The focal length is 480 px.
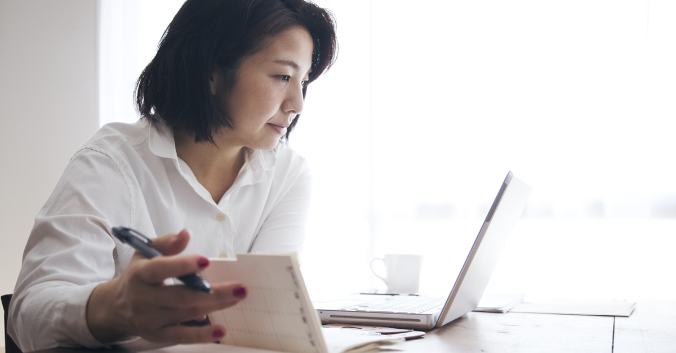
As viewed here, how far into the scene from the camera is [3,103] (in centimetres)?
252

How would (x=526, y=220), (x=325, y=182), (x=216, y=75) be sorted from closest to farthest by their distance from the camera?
(x=216, y=75)
(x=526, y=220)
(x=325, y=182)

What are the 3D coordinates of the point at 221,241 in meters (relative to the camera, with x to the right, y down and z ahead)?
(-0.25, 0.14, 1.01)

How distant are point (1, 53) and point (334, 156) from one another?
188cm

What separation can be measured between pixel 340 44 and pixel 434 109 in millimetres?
568

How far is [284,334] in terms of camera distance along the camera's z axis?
0.50 meters

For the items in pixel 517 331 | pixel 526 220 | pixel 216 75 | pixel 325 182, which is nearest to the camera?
pixel 517 331

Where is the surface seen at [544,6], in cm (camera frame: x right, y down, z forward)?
(86, -71, 198)

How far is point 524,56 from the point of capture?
200 centimetres

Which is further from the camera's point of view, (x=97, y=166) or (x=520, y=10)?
(x=520, y=10)

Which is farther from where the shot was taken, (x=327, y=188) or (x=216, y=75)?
(x=327, y=188)

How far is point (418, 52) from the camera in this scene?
7.12 ft

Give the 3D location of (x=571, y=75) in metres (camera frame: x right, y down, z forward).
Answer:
(0.94, -0.41, 1.93)

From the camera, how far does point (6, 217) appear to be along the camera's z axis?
2.48 metres

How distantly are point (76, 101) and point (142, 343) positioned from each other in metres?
2.45

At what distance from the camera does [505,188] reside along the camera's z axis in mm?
739

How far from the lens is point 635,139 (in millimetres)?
1827

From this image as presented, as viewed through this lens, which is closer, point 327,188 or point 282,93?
point 282,93

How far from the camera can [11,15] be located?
254 centimetres

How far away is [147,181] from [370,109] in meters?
1.45

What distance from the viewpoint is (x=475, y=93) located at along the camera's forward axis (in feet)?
6.74

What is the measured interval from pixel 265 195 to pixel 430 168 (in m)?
1.10

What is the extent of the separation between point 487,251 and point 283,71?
569mm
